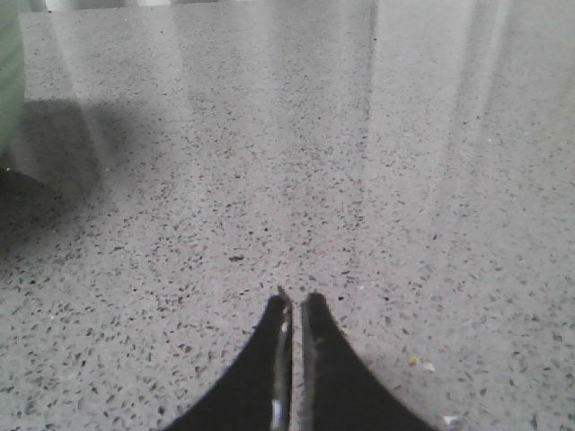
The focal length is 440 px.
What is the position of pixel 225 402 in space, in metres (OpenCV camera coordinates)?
(-0.010, 0.031, 0.070)

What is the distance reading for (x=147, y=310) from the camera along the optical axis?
0.171m

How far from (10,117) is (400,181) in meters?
0.198

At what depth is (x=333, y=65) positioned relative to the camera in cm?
38.1

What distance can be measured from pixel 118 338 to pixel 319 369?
0.355 feet

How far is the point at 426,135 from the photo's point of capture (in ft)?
0.907

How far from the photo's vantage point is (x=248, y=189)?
0.235 m

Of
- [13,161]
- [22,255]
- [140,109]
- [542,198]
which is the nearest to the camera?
[22,255]

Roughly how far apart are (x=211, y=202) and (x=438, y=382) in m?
0.136

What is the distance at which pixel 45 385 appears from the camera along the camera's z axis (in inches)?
5.77

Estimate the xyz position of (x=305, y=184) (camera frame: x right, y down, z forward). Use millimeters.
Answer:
(8, -12, 238)

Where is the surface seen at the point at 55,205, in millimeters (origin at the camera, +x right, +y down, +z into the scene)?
(-122, -1, 229)

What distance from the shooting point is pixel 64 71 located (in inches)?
15.40

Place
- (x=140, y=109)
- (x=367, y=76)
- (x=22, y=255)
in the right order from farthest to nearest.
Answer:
(x=367, y=76) > (x=140, y=109) > (x=22, y=255)

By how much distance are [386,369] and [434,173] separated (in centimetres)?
12.7

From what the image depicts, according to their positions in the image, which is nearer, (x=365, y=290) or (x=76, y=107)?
(x=365, y=290)

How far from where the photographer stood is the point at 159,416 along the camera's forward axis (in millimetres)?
137

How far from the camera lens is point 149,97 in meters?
0.340

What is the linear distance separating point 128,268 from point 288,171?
102 mm

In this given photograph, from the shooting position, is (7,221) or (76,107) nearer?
(7,221)

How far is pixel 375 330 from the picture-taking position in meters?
0.160

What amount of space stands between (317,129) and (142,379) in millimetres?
190

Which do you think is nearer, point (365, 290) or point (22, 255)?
point (365, 290)
